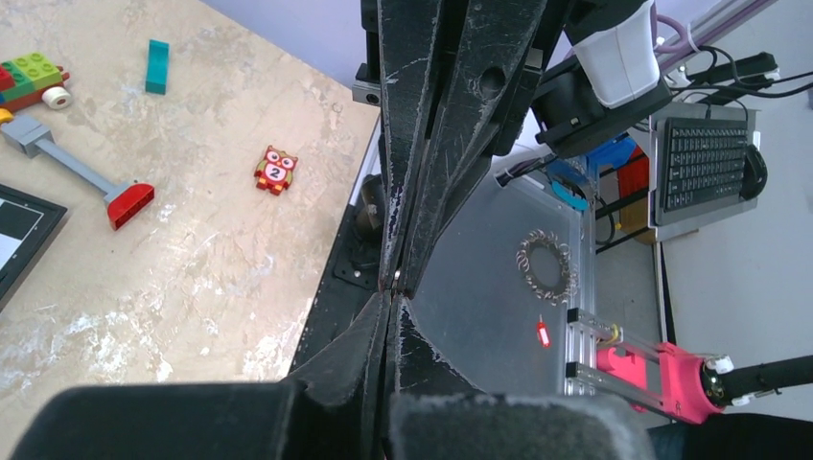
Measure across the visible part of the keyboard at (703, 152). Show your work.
Real size ≈ 12.8 cm
Endpoints: (702, 202), (705, 118)
Size in the image = √((705 − 702)² + (202 − 118)²) = 84 px
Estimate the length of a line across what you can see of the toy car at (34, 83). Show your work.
Real size ≈ 5.7 cm
Endpoints: (33, 53), (36, 102)
Size in the image = √((36 − 33)² + (102 − 53)²) = 49 px
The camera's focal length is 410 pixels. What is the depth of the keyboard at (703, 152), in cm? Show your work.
Depth = focal length × real size / size in the image = 410 × 12.8 / 84 = 62.5 cm
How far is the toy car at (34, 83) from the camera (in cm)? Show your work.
Depth = focal length × real size / size in the image = 410 × 5.7 / 49 = 47.7 cm
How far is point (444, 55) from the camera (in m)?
0.13
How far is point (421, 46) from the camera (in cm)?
12.6
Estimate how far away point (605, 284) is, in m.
2.36
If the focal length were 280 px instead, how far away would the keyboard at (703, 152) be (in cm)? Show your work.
Depth = focal length × real size / size in the image = 280 × 12.8 / 84 = 42.7 cm
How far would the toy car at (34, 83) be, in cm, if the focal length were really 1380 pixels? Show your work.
Depth = focal length × real size / size in the image = 1380 × 5.7 / 49 = 160.5 cm
